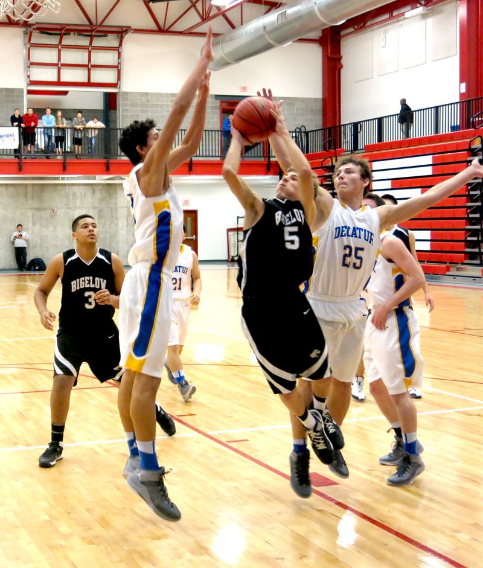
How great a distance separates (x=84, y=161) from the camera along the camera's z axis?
927 inches

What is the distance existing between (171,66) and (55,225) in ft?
23.2

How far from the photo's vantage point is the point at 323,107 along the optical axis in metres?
28.3

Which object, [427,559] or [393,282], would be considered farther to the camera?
[393,282]

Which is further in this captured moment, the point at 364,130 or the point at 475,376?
the point at 364,130

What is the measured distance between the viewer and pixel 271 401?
22.0 ft

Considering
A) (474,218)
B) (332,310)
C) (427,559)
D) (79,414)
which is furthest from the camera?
(474,218)

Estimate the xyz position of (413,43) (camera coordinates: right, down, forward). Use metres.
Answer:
(5.50, -7.67, 23.62)

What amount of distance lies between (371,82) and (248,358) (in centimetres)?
1924

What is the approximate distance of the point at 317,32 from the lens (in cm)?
2781

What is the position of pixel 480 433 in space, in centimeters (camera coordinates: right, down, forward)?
(178, 111, 552)

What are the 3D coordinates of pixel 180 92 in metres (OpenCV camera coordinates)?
(-0.30, -0.93, 3.61)

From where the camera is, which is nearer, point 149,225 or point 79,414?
point 149,225

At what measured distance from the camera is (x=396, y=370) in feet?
14.9

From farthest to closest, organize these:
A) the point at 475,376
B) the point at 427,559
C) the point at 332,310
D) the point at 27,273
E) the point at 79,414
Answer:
the point at 27,273 > the point at 475,376 > the point at 79,414 > the point at 332,310 > the point at 427,559

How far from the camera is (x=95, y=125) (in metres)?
24.1

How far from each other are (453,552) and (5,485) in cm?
263

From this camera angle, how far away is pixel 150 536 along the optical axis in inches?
146

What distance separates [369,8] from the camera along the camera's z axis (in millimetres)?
18109

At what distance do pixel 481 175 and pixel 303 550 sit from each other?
93.8 inches

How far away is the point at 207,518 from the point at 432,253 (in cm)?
1708

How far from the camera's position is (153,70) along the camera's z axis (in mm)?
26484

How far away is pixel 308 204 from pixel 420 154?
1735 cm
